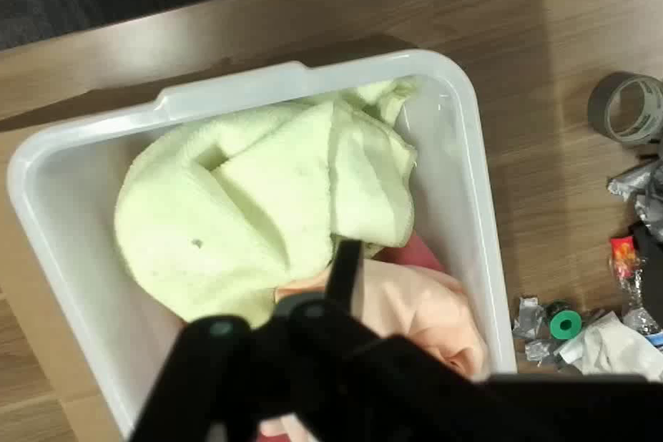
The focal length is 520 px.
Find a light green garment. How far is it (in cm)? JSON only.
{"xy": [262, 207], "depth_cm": 33.8}
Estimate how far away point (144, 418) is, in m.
0.084
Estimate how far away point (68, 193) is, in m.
0.314
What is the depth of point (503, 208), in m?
0.725
